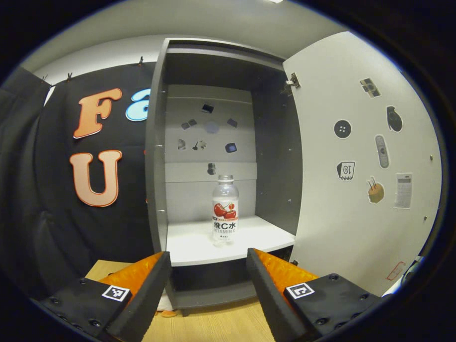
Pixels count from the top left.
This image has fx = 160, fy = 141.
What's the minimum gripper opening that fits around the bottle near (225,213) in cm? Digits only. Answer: 6.4
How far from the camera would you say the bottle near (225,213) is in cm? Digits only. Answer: 37.0
